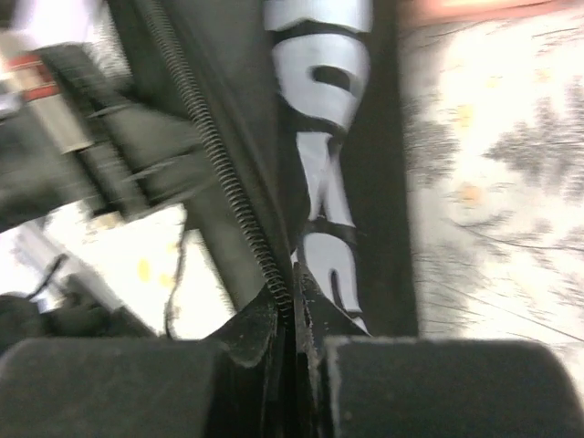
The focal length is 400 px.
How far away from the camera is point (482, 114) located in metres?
0.282

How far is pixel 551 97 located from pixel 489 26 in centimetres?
6.9

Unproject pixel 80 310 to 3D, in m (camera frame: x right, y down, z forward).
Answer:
(-0.275, 0.120, 0.511)

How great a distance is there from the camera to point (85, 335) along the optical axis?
499 mm

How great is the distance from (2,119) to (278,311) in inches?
7.69

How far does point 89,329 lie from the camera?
1.651 ft

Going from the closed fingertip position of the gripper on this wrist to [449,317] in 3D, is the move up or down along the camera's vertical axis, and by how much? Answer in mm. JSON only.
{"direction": "down", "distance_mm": 52}

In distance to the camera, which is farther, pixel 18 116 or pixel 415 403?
pixel 18 116

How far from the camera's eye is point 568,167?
9.90 inches

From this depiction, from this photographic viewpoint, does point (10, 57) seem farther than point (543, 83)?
No

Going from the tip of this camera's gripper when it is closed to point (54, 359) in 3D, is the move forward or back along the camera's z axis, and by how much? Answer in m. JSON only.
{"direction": "back", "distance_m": 0.116}

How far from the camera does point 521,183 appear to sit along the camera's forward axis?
0.873ft

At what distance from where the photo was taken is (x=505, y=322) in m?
0.267

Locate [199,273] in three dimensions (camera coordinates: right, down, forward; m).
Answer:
(-0.103, 0.060, 0.437)

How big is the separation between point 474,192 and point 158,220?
35.6cm

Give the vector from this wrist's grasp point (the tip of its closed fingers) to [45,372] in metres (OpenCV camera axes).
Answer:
(-0.020, -0.007, -0.117)

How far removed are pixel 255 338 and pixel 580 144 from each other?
0.871 ft

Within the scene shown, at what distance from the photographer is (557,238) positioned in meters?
0.253

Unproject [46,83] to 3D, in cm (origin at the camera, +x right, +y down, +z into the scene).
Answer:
(-12.3, -6.8, 19.8)

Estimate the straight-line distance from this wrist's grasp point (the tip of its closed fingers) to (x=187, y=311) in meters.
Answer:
0.330

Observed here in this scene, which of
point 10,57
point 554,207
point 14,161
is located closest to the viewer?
point 10,57

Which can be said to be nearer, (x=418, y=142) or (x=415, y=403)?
(x=415, y=403)

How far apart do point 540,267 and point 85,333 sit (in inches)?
19.82

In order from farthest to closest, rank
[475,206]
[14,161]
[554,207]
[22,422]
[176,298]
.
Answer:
[176,298], [475,206], [554,207], [14,161], [22,422]

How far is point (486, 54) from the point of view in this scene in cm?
28.2

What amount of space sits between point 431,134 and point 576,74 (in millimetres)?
96

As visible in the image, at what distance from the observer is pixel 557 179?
25.5 centimetres
